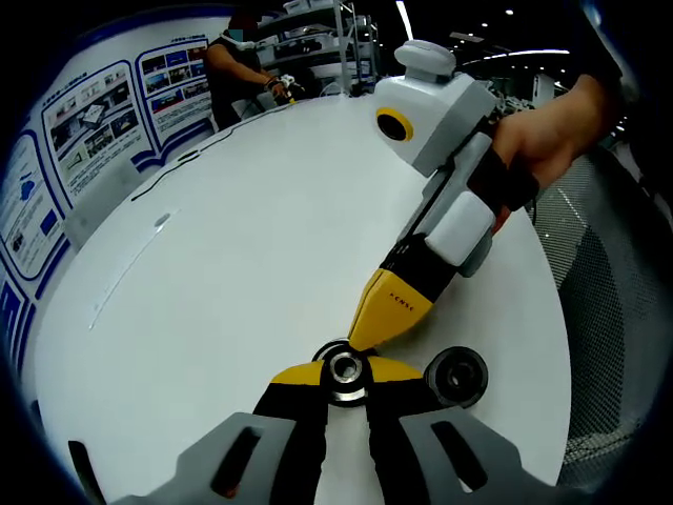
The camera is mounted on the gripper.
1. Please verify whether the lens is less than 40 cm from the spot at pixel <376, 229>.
Yes
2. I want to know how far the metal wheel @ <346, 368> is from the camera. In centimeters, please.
13.1
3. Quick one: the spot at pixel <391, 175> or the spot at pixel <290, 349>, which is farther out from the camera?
spot at pixel <391, 175>
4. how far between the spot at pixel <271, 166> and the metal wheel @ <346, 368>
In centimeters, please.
38.6
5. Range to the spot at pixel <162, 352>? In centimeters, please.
14.9
